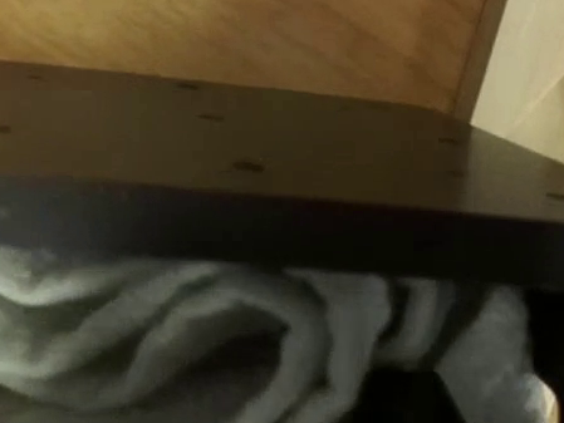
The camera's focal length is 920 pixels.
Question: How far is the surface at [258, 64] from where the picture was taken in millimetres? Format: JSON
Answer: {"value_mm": 254}

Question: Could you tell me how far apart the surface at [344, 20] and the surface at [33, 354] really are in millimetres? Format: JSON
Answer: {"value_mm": 137}

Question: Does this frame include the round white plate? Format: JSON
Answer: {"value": false}

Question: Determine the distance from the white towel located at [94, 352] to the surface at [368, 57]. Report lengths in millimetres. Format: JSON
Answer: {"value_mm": 132}

